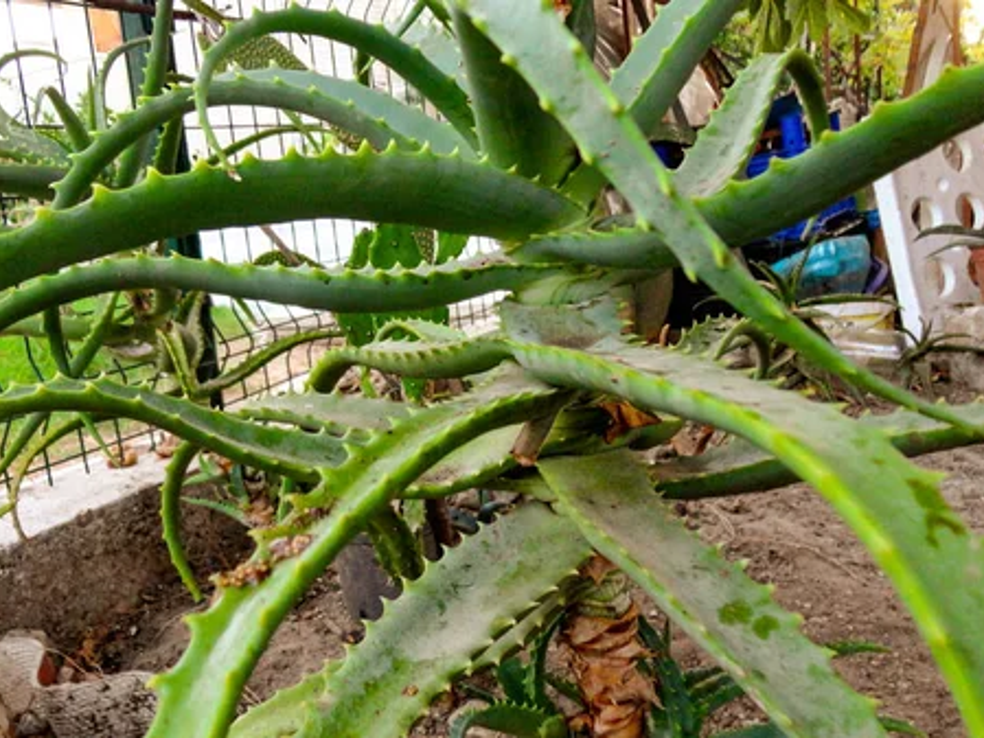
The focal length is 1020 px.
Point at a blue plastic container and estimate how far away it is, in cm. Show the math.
Position in the image: (831, 266)
Endpoints: (776, 272), (871, 259)
Size in the image = sqrt((871 - 776)^2 + (272 - 259)^2) = 96 px
Actual size: about 25.6 cm
Depth = focal length * actual size / size in the image = 1020 * 25.6 / 96 = 272.0 cm
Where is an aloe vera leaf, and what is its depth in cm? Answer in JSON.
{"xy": [115, 406], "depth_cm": 66.7}
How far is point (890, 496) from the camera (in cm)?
50.2
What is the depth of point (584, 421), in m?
0.730
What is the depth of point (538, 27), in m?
0.580
